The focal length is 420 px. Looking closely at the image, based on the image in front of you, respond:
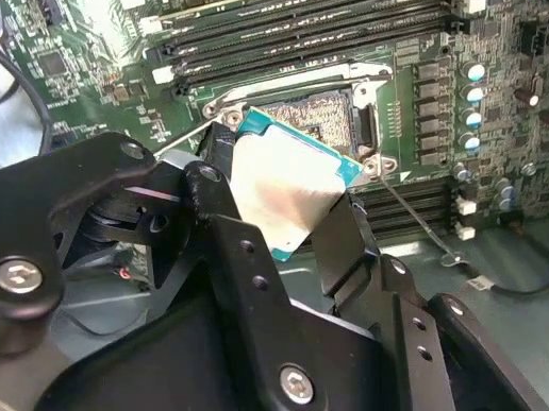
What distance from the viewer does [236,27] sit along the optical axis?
0.206 m

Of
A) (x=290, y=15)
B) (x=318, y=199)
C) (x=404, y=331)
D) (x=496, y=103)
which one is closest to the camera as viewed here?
(x=404, y=331)

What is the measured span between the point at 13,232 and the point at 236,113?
173 mm

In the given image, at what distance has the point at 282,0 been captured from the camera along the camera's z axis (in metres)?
0.200

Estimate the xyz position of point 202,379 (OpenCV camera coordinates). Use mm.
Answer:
(-11, 26, 63)

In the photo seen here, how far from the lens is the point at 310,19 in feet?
0.675

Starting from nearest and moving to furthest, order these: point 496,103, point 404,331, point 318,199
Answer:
point 404,331 < point 318,199 < point 496,103

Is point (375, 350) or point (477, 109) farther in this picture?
point (477, 109)

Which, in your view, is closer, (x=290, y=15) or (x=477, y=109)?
(x=290, y=15)

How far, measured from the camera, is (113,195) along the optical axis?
0.096 meters

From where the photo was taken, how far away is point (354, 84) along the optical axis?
222 mm

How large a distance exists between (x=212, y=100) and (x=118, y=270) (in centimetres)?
13.0

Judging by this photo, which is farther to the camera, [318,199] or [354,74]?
[354,74]

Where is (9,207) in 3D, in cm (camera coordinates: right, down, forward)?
(-4.4, 0.0, 6.7)

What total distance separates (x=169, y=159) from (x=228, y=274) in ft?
0.181

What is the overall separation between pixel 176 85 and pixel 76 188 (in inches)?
5.66

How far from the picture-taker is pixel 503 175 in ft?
0.862

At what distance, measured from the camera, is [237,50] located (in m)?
0.213

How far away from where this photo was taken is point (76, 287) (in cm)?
32.0

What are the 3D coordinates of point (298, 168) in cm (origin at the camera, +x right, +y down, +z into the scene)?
(0.8, -1.2, 14.2)

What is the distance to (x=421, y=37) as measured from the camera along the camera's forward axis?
0.215 metres

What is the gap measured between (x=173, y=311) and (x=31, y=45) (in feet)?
0.663

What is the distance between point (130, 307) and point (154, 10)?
19.6 centimetres
